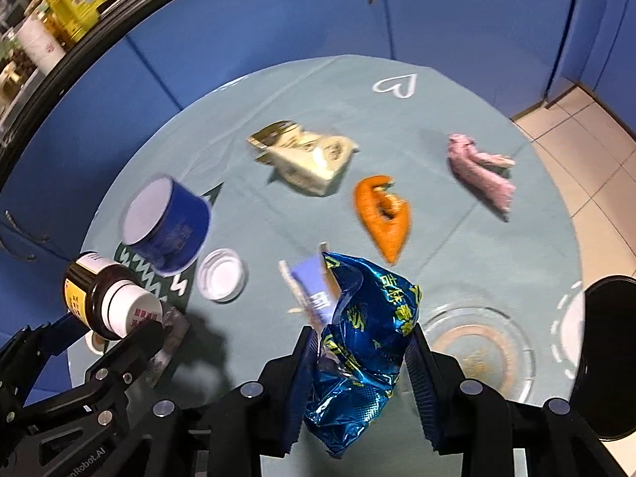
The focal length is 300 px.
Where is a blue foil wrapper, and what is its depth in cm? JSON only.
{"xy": [365, 339], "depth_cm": 10.7}
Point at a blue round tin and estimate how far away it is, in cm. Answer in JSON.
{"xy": [164, 223], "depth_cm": 19.6}
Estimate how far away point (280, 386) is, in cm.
7.9
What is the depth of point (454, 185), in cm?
21.8
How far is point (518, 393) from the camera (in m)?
0.156
